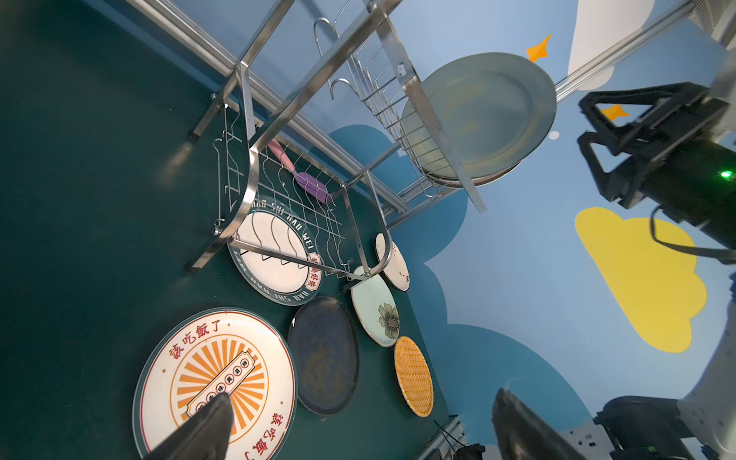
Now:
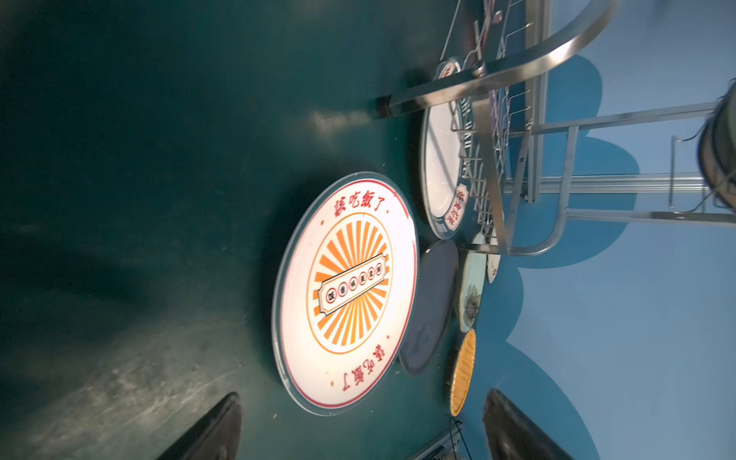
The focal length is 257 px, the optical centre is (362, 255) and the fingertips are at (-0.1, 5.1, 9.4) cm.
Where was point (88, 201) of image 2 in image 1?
out of view
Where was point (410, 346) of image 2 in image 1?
[321, 393]
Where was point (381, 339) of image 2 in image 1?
[275, 407]
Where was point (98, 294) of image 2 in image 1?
out of view
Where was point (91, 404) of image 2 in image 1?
out of view
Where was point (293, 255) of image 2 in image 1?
[142, 406]
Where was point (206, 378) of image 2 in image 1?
out of view
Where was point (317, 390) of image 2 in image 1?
out of view
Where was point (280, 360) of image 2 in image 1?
out of view
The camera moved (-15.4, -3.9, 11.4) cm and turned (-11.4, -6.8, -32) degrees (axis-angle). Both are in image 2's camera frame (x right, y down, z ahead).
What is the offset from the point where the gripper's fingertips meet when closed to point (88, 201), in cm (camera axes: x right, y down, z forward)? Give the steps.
Match in image 1: out of view, so can't triangulate
Depth ≈ 9.3 cm
Right of the camera = (x - centre x) * depth / focal length = (88 - 362) * 9.3 / 257 = -9.9 cm
Down from the camera = (y - centre y) * depth / focal length = (201 - 255) * 9.3 / 257 = -2.0 cm
Offset = (right, down, depth) - fingertips = (-9.9, -2.0, 9.3) - (-0.1, 5.1, 9.4) = (-9.8, -7.1, -0.1) cm
Between the fingers? no
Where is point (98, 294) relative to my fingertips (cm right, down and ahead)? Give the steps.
Match in image 1: out of view, so can't triangulate
Depth ≈ 9.8 cm
Right of the camera ≈ -10.0 cm
Down from the camera ≈ 1.3 cm
Offset = (right, down, depth) - fingertips = (-10.0, 1.3, 9.8) - (-0.1, 5.1, 9.4) = (-9.9, -3.8, 0.4) cm
Between the fingers? no
